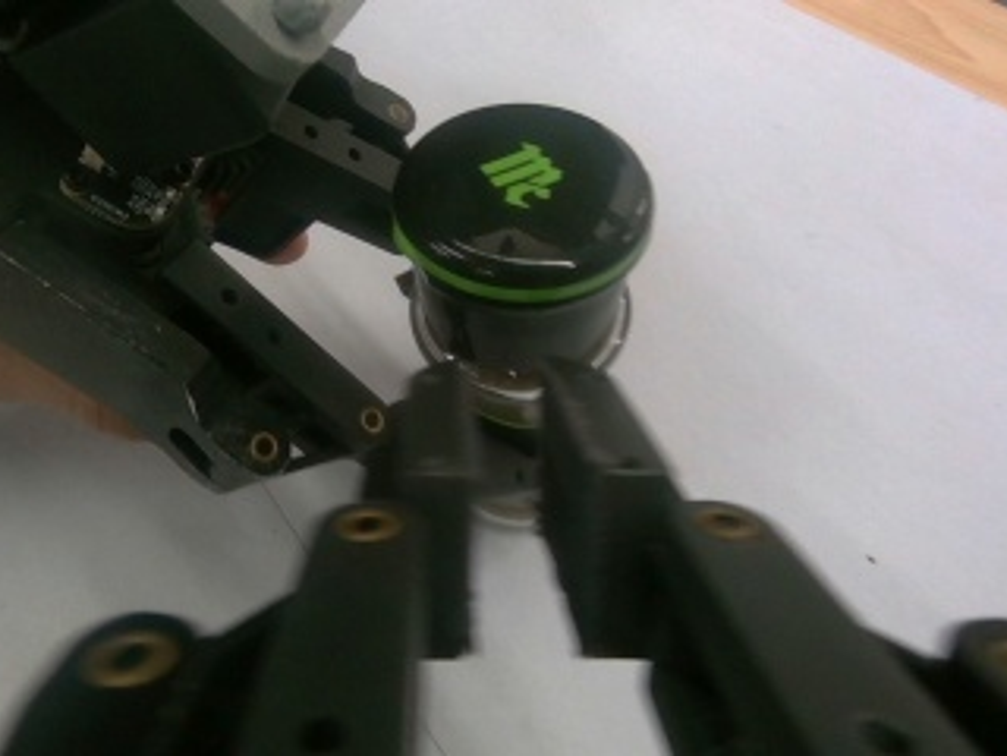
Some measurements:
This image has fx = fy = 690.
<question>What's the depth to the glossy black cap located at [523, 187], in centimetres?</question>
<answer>10.7</answer>
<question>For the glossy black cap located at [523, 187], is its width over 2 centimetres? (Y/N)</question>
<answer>Y</answer>
